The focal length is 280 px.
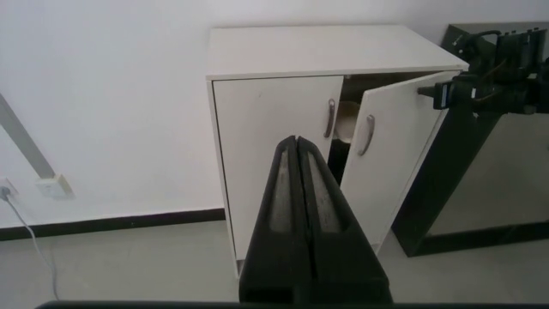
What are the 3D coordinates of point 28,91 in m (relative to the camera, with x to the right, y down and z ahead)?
(-0.664, -0.179, 0.756)

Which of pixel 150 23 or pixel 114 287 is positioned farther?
pixel 114 287

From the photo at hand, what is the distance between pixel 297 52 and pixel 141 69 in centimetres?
44.7

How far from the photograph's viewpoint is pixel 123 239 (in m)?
1.13

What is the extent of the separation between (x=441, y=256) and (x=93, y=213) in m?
1.40

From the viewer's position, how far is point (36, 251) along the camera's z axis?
3.552ft

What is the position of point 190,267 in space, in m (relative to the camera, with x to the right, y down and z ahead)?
(-0.318, 0.418, 1.063)

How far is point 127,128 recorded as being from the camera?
0.87 meters

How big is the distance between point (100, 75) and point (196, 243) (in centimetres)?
69.8

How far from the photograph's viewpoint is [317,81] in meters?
0.53

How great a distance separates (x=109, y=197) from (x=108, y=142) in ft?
0.87

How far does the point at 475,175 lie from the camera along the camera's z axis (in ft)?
2.66

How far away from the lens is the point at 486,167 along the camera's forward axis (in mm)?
797

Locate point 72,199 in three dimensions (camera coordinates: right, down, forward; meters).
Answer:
(-0.740, 0.155, 1.025)

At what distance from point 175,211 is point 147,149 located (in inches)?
12.85

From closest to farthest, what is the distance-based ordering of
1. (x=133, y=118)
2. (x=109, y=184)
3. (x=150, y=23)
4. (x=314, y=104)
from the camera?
(x=314, y=104)
(x=150, y=23)
(x=133, y=118)
(x=109, y=184)

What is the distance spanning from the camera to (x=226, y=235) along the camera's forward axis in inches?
45.58

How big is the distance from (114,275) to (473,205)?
4.240 ft

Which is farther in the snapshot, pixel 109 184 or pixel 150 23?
pixel 109 184

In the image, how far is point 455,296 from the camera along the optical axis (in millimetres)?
1026

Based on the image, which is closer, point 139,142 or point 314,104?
point 314,104

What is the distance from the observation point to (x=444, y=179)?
0.86 m

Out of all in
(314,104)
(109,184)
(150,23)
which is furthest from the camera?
(109,184)
